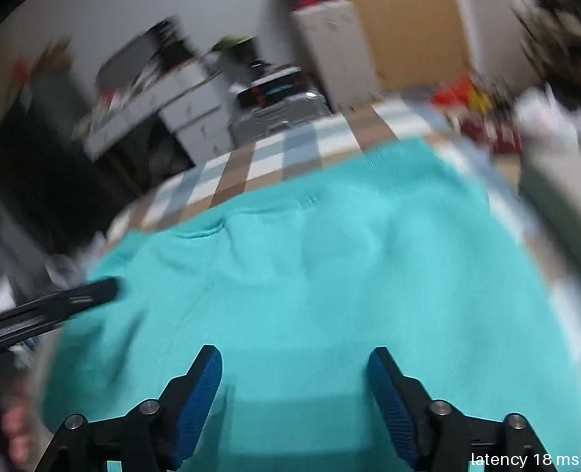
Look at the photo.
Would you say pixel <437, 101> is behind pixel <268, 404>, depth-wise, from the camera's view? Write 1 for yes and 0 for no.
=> 1
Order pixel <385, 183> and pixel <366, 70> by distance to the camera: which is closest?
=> pixel <385, 183>
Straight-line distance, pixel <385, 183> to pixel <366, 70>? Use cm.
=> 125.6 cm
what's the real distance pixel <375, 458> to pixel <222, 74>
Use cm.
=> 173.2 cm
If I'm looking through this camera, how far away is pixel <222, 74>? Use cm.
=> 140.4 cm
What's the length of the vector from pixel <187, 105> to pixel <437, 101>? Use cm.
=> 134.7 cm
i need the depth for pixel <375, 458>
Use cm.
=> 8.8 cm
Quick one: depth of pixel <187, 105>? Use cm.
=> 129.7 cm
